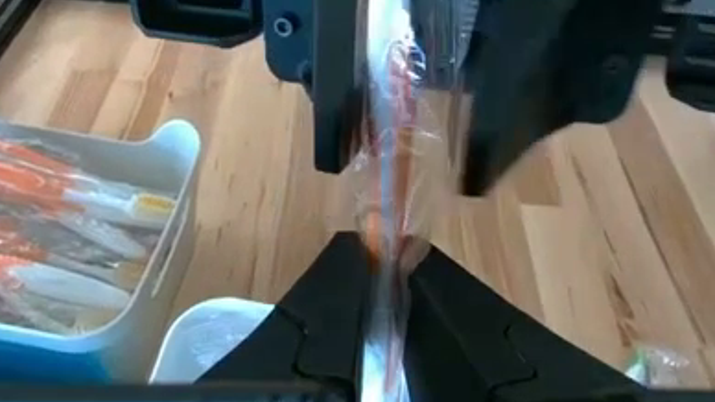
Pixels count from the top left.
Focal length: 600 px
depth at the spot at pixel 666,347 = 366 mm
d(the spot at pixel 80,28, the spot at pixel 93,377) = 356 mm
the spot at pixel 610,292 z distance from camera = 387 mm
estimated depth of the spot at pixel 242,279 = 360 mm
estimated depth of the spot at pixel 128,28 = 506 mm
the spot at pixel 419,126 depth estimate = 96 mm
